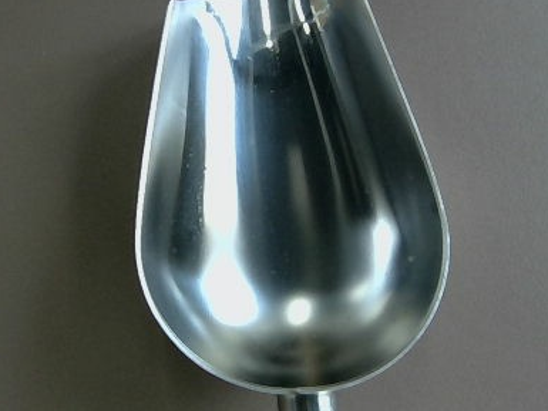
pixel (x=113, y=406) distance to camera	237 mm
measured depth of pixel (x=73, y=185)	243 mm
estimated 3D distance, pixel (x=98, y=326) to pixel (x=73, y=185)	53 mm
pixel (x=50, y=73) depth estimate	246 mm
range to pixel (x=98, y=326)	239 mm
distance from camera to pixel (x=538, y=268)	241 mm
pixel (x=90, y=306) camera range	239 mm
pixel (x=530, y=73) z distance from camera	247 mm
